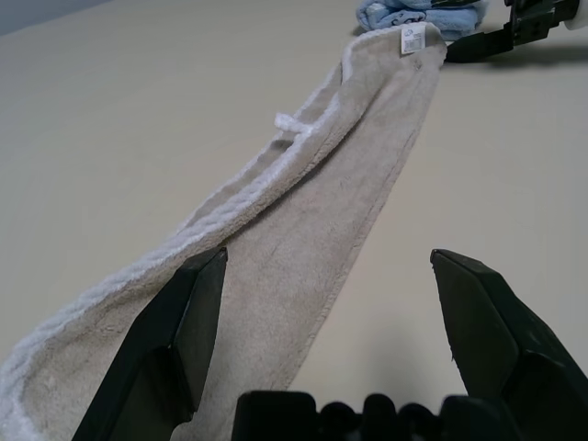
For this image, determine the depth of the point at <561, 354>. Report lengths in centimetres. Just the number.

7.0

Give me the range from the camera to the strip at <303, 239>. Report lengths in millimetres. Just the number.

230

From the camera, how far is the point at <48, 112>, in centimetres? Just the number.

42.9

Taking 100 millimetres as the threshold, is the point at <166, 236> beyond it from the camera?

Yes

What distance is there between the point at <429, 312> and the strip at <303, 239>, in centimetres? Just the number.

8.5

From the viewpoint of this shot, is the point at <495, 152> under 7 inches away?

No

